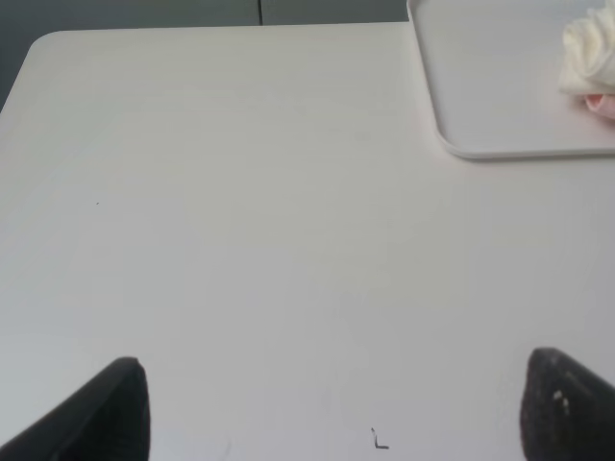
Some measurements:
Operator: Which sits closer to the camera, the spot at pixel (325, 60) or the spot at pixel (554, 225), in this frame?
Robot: the spot at pixel (554, 225)
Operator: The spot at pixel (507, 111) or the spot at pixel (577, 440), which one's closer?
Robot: the spot at pixel (577, 440)
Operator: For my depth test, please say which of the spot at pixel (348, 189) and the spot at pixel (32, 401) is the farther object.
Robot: the spot at pixel (348, 189)
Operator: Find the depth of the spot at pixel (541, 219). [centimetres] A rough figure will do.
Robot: 48 cm
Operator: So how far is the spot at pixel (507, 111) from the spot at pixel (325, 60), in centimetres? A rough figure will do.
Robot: 19 cm
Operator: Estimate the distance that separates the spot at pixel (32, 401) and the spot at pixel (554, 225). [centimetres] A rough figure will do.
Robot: 40 cm
